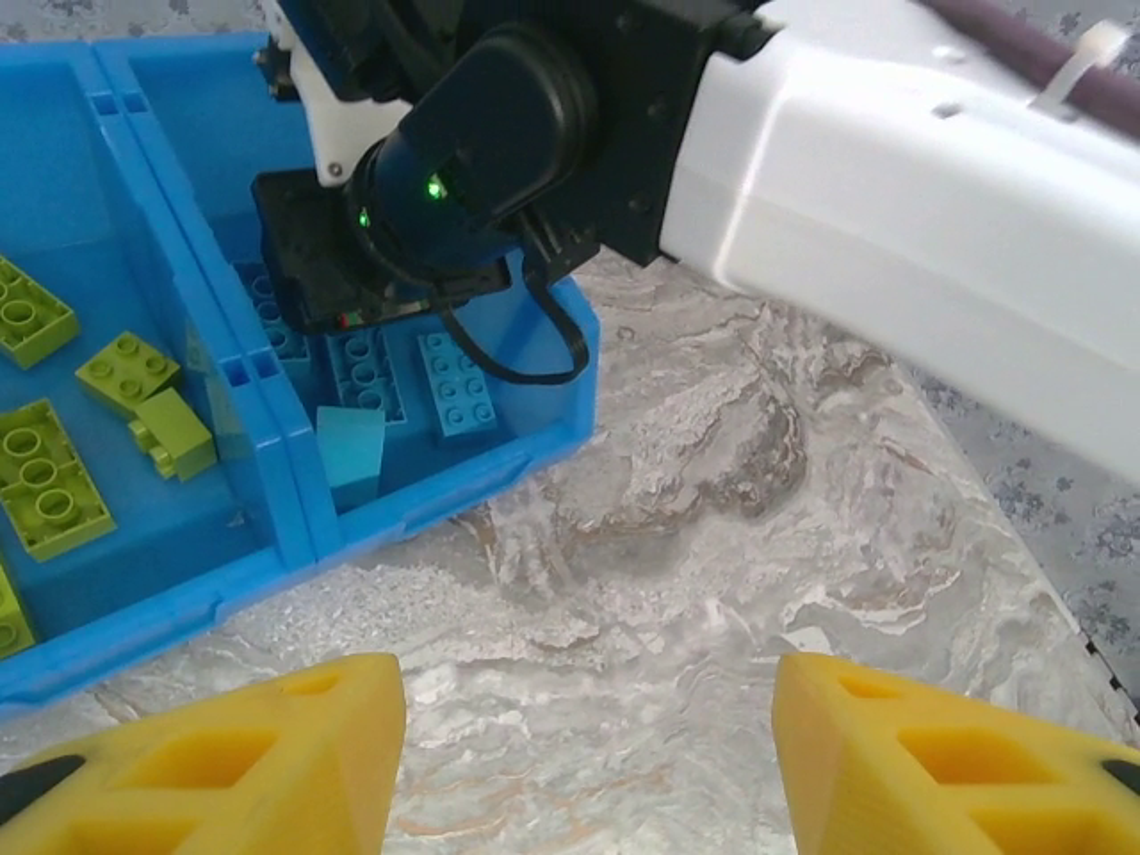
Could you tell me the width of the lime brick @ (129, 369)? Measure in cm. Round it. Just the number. 3
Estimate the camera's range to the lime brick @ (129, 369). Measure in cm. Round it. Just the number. 33
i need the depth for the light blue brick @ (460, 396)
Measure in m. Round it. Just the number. 0.39
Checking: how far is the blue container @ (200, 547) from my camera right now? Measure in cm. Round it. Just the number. 33
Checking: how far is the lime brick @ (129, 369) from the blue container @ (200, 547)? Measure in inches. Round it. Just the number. 4
